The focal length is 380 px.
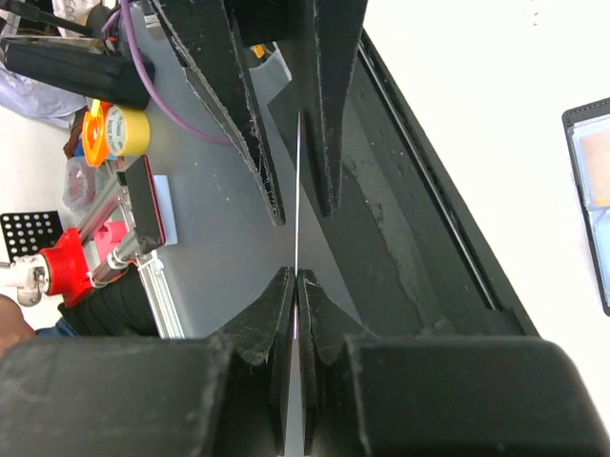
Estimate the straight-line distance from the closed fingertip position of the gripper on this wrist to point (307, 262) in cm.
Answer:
31.6

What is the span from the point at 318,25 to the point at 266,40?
0.187 feet

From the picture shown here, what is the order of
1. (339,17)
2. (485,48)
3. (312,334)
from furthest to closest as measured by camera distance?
(485,48) → (339,17) → (312,334)

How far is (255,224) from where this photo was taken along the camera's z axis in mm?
517

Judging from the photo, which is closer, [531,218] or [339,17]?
[339,17]

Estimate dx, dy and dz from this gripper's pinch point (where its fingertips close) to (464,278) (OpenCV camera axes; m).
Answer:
(0.152, 0.029, 0.195)

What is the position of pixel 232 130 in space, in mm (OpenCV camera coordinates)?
(-23, -31, 122)

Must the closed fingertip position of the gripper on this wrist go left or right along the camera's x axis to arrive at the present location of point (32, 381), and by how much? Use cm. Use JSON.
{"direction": "left", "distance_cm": 2.0}

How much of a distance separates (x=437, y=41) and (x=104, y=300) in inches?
34.78

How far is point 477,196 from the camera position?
12.99 inches

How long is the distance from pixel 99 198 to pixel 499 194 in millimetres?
767

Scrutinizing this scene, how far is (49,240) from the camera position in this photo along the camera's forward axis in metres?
2.087

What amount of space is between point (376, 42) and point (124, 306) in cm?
78.7

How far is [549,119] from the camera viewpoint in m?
0.291

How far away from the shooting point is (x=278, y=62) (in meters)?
0.462

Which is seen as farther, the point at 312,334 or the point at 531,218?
the point at 531,218

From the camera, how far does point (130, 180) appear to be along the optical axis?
65.5cm

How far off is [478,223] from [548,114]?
0.101 metres

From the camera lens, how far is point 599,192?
27.0cm

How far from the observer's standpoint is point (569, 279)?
29.2 centimetres

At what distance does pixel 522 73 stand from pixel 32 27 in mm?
829

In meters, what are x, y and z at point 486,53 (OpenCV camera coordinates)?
(0.155, -0.147, 0.315)

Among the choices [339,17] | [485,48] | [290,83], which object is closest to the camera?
[339,17]

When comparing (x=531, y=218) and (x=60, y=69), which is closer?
(x=531, y=218)

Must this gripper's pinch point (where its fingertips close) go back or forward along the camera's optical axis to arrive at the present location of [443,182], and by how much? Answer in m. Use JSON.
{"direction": "forward", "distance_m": 0.200}

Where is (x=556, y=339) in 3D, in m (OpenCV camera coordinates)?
(0.205, 0.091, 0.301)

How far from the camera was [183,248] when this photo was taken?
2.097 ft
